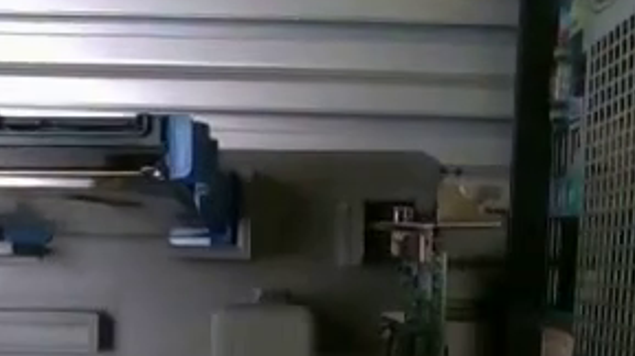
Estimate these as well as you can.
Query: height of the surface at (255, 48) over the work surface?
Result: It's 0.0 inches up.
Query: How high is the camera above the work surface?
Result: It's 14.6 inches up.
